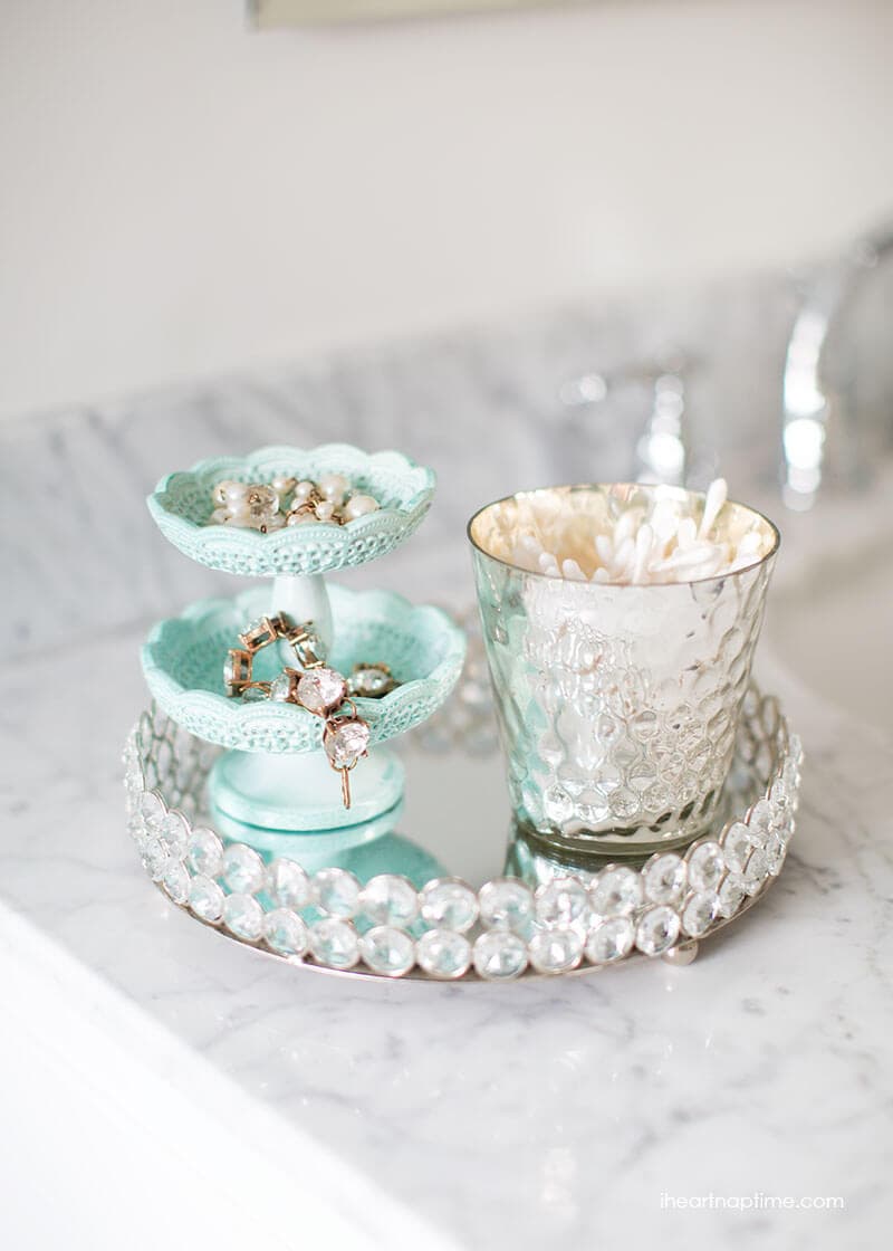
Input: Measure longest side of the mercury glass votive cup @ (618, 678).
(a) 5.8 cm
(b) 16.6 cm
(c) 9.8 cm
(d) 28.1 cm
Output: (c) 9.8 cm
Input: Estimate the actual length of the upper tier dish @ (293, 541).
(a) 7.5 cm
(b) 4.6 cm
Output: (a) 7.5 cm
